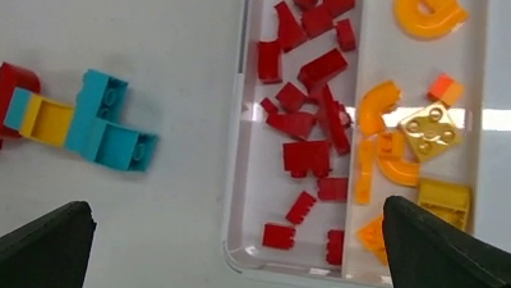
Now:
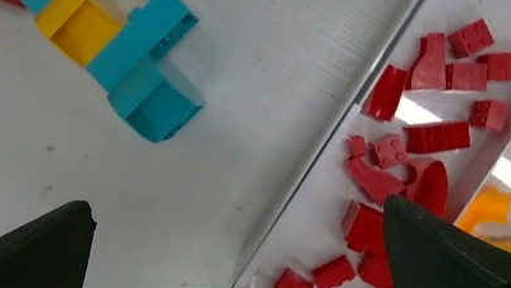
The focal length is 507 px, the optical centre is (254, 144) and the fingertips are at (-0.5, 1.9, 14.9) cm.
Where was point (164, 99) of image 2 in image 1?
[115, 137]
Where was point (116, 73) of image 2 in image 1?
[83, 139]
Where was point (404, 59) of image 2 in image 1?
[271, 33]
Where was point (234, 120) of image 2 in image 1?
[185, 138]
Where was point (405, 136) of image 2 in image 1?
[299, 83]
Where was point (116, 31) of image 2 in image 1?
[72, 112]
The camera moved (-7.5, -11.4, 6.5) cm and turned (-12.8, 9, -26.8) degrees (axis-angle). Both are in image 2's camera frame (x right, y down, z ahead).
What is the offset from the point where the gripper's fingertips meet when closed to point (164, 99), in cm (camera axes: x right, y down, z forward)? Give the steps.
Same point in image 1: (115, 137)
Lens distortion: small
Corrected for the turn = (115, 137) rotated by (12.8, -9, 26.8) degrees = (67, -67)
Shift in y = -67 - 99 = -166 px
Pixels from centre = -67 - 144 = -211 px
Depth = (focal length * move down - pixels from centre * move ahead) / shift = (507 * (-11.4) - (-211) * 6.5) / (-166) = (-5779.8 - (-1371.5)) / (-166) = -4408.3 / (-166) = 26.6 cm
Right of the camera = (x - centre x) * depth / focal length = (164 - 254) * 26.6 / 507 = -4.7 cm
Down from the camera = (y - centre y) * depth / focal length = (99 - 144) * 26.6 / 507 = -2.4 cm
From the fingertips = (right, down, depth) - fingertips = (-4.7, -2.4, 26.6) - (-0.5, 1.9, 14.9) = (-4.2, -4.3, 11.7) cm
Between the fingers? no
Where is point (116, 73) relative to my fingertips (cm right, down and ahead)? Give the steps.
Same point in image 1: (83, 139)
Lens distortion: small
Corrected for the turn = (83, 139) rotated by (12.8, -9, 26.8) degrees = (32, -84)
Shift in y = -84 - 73 = -157 px
Pixels from centre = -84 - 144 = -228 px
Depth = (focal length * move down - pixels from centre * move ahead) / shift = (507 * (-11.4) - (-228) * 6.5) / (-157) = (-5779.8 - (-1482)) / (-157) = -4297.8 / (-157) = 27.4 cm
Right of the camera = (x - centre x) * depth / focal length = (116 - 254) * 27.4 / 507 = -7.5 cm
Down from the camera = (y - centre y) * depth / focal length = (73 - 144) * 27.4 / 507 = -3.8 cm
From the fingertips = (right, down, depth) - fingertips = (-7.5, -3.8, 27.4) - (-0.5, 1.9, 14.9) = (-7.0, -5.7, 12.5) cm
Between the fingers? no
